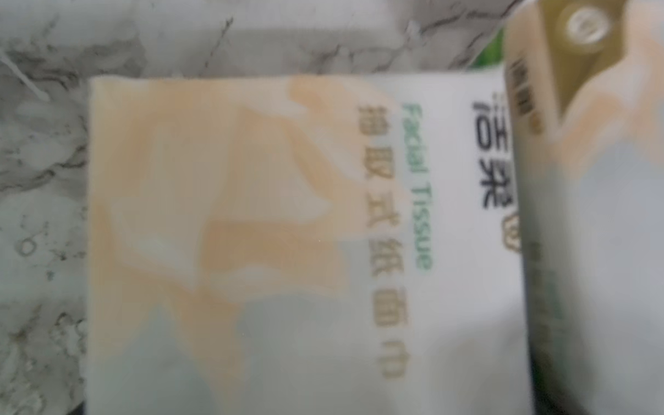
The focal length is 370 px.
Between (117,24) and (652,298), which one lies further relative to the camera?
(117,24)

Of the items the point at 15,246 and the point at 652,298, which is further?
the point at 15,246

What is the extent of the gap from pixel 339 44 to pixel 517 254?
8.4 cm

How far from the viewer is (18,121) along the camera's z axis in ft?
0.36

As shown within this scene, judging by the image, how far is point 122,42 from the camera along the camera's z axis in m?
0.11

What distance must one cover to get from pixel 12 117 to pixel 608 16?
0.521 feet

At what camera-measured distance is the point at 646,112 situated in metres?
0.07

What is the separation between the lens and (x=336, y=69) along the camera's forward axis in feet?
0.40

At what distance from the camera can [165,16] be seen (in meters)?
0.12

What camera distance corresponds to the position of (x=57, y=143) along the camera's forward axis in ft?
0.36

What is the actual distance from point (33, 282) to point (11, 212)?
0.071 feet

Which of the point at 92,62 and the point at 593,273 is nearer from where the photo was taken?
the point at 593,273

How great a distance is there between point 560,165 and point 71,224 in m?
0.13

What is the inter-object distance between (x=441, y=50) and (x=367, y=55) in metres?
0.03

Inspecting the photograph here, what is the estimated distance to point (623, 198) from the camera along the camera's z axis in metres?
0.07

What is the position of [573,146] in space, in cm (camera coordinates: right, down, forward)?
(4.4, -1.1, 7.0)

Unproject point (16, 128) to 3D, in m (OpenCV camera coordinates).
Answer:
(-0.101, -0.023, 0.110)

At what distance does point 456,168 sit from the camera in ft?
0.22

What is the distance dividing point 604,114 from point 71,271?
0.14 metres

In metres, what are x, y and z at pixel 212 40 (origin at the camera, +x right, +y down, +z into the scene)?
(-0.040, -0.052, 0.117)

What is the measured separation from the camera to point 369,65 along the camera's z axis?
0.12 meters
